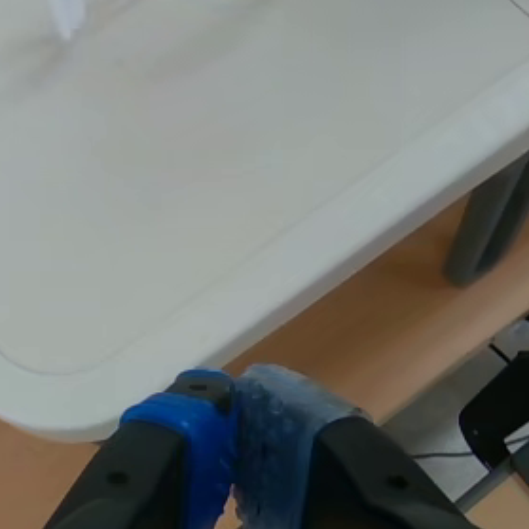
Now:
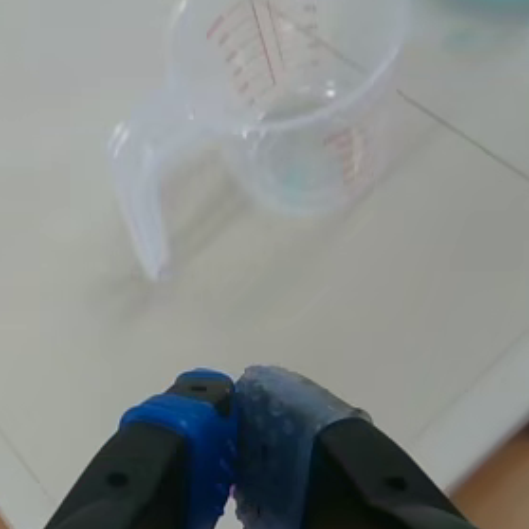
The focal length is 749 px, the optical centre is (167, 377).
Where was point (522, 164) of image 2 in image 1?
out of view
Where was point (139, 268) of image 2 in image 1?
[55, 29]
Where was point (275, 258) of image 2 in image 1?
[197, 30]
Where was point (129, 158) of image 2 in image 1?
out of view
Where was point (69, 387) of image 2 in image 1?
out of view
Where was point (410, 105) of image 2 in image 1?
out of view
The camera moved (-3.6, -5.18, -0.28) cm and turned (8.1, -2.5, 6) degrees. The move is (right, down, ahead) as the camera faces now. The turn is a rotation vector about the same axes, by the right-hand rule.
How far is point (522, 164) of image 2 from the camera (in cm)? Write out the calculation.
In image 1: out of view, so can't triangulate
Depth ≈ 32.7 cm
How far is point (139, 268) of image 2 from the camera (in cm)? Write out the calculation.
In image 1: (55, 29)
Lens distortion: small
With the camera's turn undone = (55, 29) rotated by (-8.1, 2.5, -6) degrees = (65, 163)
Disparity in y = 163 - 268 = -105 px
Pixels from centre = 163 - 377 = -214 px
Depth = (focal length × move down - pixels from centre × move ahead) / disparity = (749 × (-5.18) - (-214) × (-0.28)) / (-105) = (-3879.82 - 59.92) / (-105) = -3939.74 / (-105) = 37.5 cm
